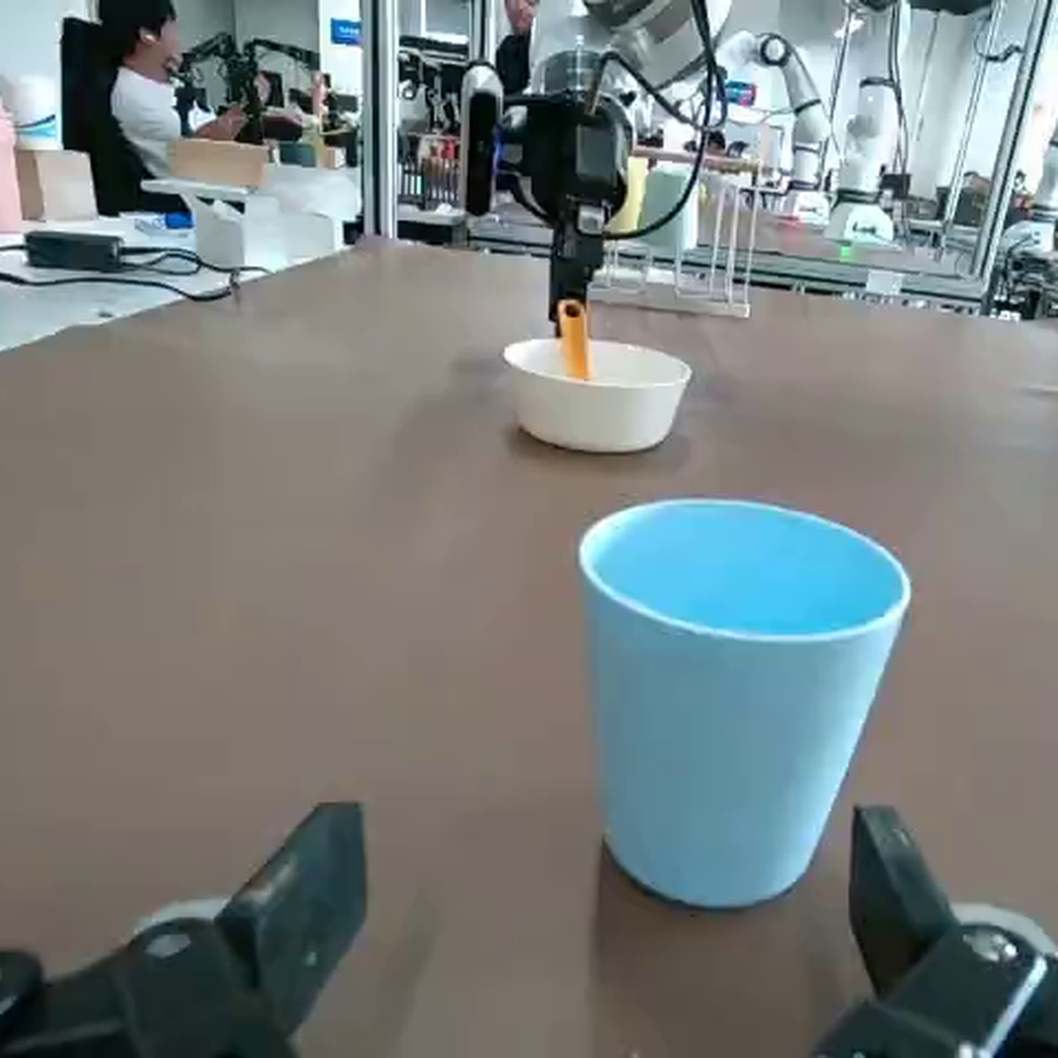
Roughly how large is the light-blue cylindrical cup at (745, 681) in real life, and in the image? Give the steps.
Physical span ≈ 10.2 cm
Opposite edges: (745, 503), (745, 904)
Apparent span = 904 - 503 = 401 px
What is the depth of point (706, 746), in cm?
18.3
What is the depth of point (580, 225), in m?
0.607
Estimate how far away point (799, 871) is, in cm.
21.8
